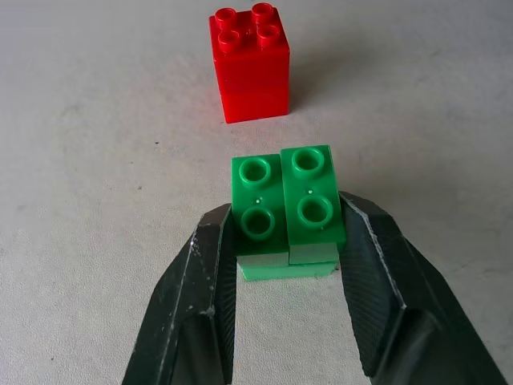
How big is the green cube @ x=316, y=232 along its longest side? 3.8 centimeters
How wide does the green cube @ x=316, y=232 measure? 1.6 centimeters
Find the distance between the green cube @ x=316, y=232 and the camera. 9.2 centimeters
